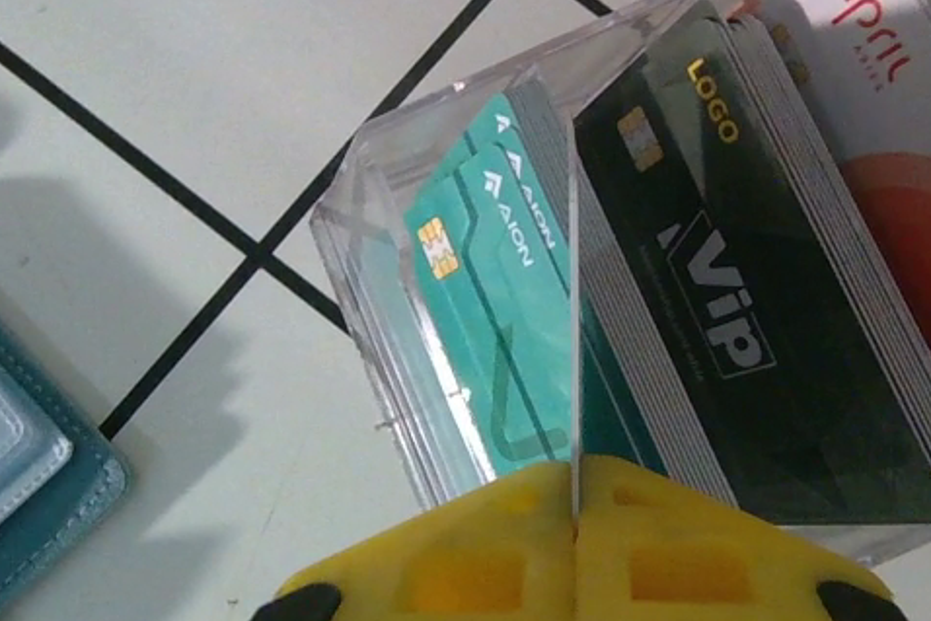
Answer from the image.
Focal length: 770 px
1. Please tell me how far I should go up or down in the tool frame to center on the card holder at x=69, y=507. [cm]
down by 5.0 cm
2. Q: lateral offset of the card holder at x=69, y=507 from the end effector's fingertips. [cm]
left by 10.2 cm
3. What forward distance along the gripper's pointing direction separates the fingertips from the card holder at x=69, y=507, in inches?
1.8 in
